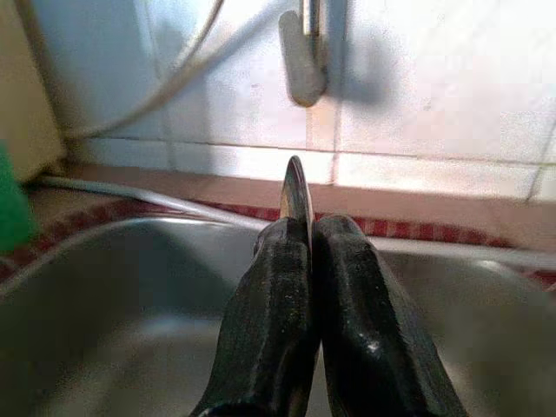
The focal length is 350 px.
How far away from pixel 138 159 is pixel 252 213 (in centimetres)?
19.8

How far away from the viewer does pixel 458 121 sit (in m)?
0.33

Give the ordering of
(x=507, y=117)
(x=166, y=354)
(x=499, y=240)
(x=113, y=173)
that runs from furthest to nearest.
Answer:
(x=113, y=173)
(x=166, y=354)
(x=507, y=117)
(x=499, y=240)

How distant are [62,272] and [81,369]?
0.10 meters

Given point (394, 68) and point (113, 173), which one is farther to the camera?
point (113, 173)

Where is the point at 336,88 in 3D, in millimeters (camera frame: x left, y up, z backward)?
(-59, 114, -344)

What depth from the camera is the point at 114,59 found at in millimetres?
389

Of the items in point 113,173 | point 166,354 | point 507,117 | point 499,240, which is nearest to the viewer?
point 499,240

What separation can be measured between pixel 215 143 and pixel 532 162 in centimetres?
32.7

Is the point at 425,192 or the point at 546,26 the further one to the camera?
the point at 425,192

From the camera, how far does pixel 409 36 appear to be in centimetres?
31.0

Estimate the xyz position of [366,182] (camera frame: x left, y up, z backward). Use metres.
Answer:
(-0.098, 0.024, -0.381)

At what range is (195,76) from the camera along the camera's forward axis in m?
0.38

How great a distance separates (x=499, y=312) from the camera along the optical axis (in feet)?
0.92

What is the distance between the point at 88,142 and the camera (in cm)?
44.2

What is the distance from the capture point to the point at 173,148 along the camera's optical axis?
42.2cm

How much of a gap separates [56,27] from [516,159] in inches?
19.85

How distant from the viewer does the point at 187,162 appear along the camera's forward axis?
42.7 cm

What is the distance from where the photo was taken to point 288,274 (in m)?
0.07

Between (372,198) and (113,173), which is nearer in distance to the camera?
(372,198)

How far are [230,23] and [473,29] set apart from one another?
220 millimetres

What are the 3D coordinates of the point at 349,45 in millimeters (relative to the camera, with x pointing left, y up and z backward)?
(-68, 148, -324)

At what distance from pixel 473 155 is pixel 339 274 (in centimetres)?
33.7
